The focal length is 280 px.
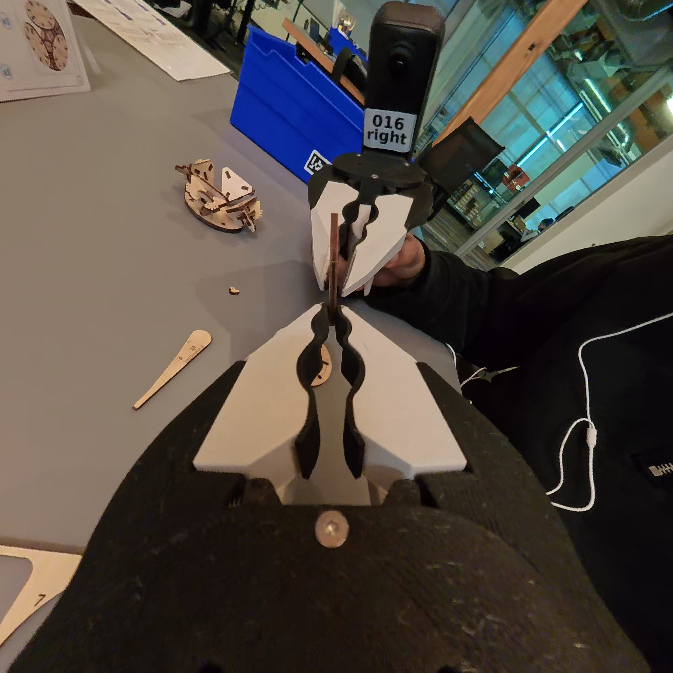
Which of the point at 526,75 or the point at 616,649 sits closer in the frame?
the point at 616,649

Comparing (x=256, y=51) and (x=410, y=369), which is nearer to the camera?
(x=410, y=369)

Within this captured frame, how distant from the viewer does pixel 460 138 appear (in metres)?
2.080

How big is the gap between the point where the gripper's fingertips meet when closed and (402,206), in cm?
9.5

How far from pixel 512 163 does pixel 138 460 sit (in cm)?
640.7

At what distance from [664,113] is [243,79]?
15.967ft

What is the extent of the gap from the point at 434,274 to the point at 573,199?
5.013 meters

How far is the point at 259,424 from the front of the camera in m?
0.074

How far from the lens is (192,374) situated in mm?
161

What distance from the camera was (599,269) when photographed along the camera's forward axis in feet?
1.009

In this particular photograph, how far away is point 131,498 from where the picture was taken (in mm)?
58

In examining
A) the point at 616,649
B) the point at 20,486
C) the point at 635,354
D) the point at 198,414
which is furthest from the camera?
the point at 635,354

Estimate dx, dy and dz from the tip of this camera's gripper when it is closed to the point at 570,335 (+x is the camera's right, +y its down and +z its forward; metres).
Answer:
(0.235, 0.014, 0.131)

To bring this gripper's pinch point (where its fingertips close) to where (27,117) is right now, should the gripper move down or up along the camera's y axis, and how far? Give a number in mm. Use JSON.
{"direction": "up", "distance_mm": 138}

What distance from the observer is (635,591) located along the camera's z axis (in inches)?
7.31

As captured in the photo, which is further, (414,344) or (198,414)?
(414,344)

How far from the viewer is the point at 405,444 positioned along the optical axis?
6.9 cm

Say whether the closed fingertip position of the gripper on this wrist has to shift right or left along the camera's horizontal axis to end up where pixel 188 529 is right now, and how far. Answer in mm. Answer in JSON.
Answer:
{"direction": "left", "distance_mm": 26}

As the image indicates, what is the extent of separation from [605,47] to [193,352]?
5.948 meters

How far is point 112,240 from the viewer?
18.0cm

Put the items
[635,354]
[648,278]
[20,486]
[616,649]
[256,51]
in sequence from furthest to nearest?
[256,51]
[648,278]
[635,354]
[20,486]
[616,649]

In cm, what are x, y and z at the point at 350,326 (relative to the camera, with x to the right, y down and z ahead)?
(0.6, -0.4, 11.7)

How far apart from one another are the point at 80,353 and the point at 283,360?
0.111m

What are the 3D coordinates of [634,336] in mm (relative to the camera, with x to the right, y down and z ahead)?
(257, 0, 243)

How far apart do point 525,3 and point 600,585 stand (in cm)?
612.2

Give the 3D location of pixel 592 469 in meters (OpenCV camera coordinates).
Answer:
(0.205, 0.107, 0.226)

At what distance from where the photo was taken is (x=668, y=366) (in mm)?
220
